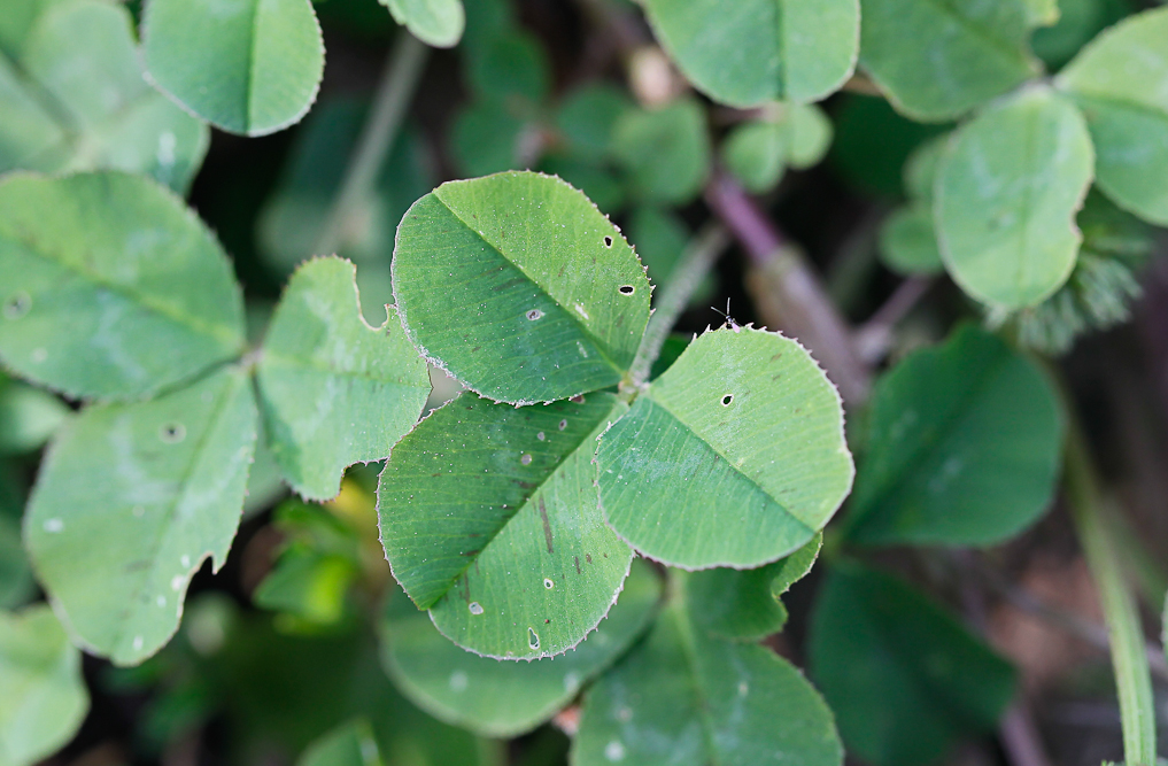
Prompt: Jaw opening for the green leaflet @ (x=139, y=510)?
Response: 1.4 cm

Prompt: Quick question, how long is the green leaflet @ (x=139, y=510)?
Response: 2.2 cm

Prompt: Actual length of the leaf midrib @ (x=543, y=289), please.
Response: 1.6 cm

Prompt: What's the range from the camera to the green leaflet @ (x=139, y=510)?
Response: 8.4 cm

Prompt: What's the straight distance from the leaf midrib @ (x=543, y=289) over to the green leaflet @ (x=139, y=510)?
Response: 3.5 cm

